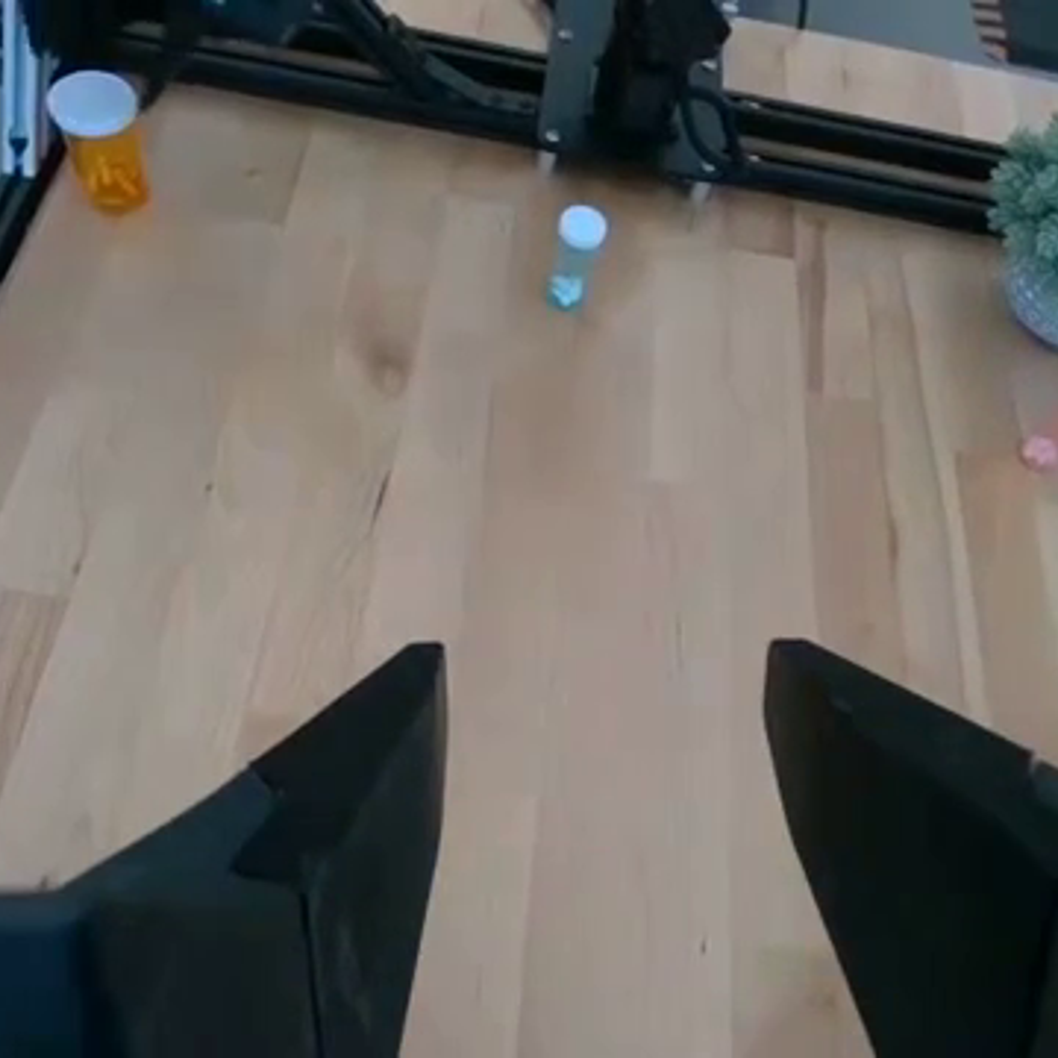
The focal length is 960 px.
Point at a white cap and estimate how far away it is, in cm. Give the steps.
Pixel: (89, 98)
Edges: (48, 104), (136, 104)
Apparent span = 136 - 48 = 88 px
Actual span ~ 4.6 cm
Depth = focal length * actual span / apparent span = 960 * 4.6 / 88 = 50.2 cm
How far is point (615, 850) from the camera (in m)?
0.439
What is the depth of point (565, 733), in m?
0.462
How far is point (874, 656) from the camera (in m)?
0.505
